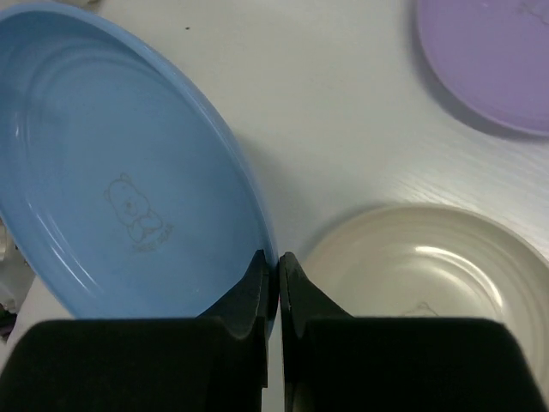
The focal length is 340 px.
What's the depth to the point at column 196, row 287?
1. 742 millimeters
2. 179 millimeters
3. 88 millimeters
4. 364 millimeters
2. 179 millimeters
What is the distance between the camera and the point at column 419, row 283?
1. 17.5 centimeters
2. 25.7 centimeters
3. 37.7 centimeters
2. 25.7 centimeters
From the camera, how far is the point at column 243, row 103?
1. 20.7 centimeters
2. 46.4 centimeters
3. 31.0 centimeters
3. 31.0 centimeters
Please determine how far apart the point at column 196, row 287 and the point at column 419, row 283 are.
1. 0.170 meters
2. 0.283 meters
1. 0.170 meters
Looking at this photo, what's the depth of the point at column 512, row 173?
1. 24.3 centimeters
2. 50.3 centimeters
1. 24.3 centimeters
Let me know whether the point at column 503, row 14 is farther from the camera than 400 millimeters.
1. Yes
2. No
2. No
